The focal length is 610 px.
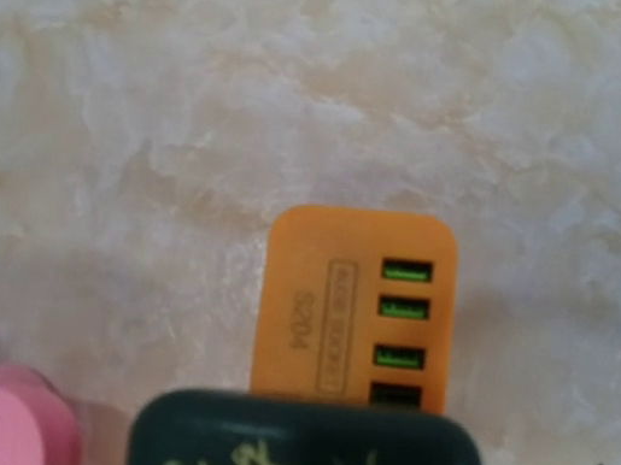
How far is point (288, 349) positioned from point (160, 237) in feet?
0.211

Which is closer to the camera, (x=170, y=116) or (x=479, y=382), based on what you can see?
(x=479, y=382)

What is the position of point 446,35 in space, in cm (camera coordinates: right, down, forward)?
(4.6, -6.6, 20.0)

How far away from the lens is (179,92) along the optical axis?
0.201m

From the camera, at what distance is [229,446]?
0.089 meters

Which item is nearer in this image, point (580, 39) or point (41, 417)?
point (41, 417)

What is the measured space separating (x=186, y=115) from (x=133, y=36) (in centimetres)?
3.8

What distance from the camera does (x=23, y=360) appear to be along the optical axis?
0.608 ft

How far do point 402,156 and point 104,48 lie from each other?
0.111 m

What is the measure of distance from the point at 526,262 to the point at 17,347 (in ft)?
0.539

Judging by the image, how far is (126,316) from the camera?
18.6 centimetres

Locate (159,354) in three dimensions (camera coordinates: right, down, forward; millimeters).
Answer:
(-46, 38, 183)

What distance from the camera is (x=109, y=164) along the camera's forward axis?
19.7 centimetres

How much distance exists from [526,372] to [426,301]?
0.049 metres

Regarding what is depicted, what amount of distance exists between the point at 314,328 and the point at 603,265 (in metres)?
0.096

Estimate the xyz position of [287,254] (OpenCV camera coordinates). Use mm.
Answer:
(-6, 6, 157)

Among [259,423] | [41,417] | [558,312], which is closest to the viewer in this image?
[259,423]

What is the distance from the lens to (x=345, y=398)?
14.7cm

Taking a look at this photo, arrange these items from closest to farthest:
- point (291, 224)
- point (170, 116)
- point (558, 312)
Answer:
point (291, 224), point (558, 312), point (170, 116)

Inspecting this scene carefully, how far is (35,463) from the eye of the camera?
0.401 feet

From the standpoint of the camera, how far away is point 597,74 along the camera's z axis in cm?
19.4

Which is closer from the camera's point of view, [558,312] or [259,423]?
[259,423]

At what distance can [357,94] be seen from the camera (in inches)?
7.75
